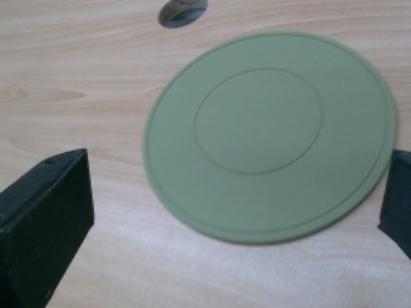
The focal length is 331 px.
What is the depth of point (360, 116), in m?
0.19
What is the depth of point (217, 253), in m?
0.18
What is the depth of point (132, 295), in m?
0.18
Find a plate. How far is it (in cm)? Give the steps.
Location: (270, 135)
Opposite edges: (145, 139), (395, 139)
Size in pixels = 395 − 145 = 250 px
Physical size ≈ 15.5 cm
Distance from the camera = focal length × physical size / size in pixels = 331 × 15.5 / 250 = 20.5 cm
